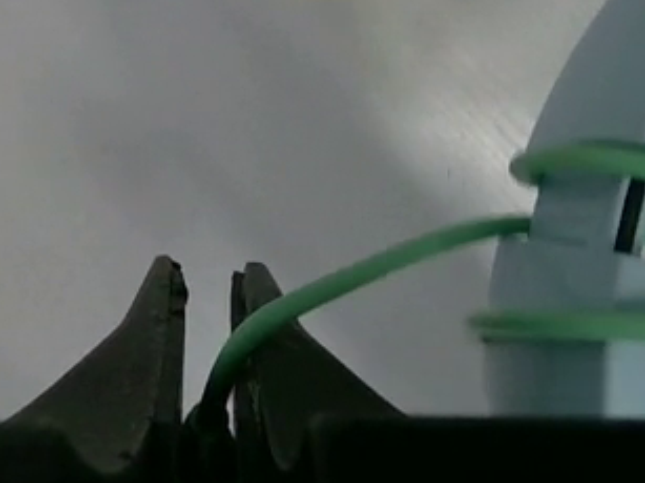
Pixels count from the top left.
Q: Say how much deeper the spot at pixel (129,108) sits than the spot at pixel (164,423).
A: ~0.184 m
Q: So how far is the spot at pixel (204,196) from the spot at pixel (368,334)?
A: ~0.071 m
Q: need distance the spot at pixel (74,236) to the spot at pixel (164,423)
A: ~0.207 m
